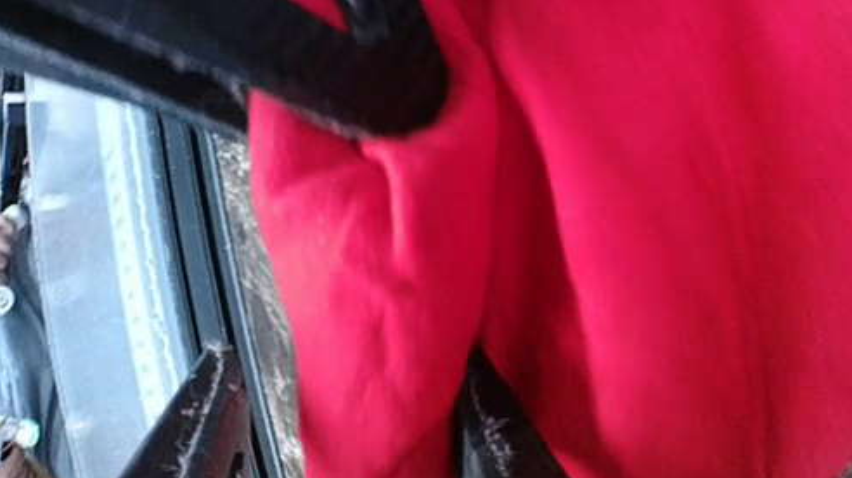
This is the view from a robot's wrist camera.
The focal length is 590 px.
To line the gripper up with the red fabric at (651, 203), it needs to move 3.3 cm to the right.
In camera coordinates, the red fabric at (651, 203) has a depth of 5.9 cm.
